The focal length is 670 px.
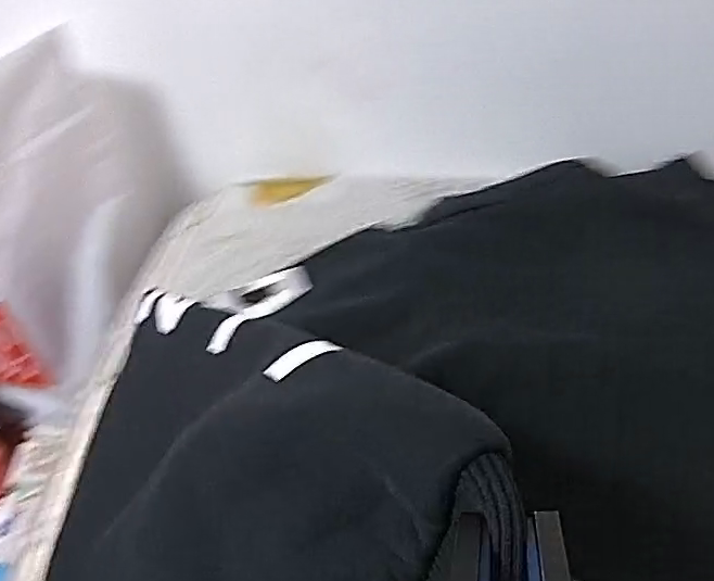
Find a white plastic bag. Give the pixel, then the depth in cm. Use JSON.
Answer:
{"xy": [26, 193], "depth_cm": 46.0}

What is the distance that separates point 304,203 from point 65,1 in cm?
27.2

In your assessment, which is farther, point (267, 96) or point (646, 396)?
point (267, 96)

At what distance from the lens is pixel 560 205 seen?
17.04 inches

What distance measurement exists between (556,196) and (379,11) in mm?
188

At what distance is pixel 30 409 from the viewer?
57.3 cm

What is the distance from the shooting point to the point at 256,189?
1.764 feet

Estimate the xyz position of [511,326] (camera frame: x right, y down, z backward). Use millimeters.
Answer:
(81, 19, -344)

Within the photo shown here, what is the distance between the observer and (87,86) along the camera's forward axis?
46.6cm

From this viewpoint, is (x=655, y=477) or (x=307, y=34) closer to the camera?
(x=655, y=477)

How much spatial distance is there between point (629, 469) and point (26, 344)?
0.459m

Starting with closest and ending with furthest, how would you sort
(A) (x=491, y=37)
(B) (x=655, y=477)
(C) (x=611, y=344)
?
(B) (x=655, y=477) < (C) (x=611, y=344) < (A) (x=491, y=37)

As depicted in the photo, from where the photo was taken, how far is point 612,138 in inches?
19.16

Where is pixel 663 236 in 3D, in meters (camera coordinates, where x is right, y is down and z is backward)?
(0.201, -0.039, -0.407)

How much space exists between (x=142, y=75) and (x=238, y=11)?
0.335 feet

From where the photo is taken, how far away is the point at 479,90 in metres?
0.487

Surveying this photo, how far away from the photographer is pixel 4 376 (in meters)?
0.538

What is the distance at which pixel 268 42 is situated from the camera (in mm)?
491
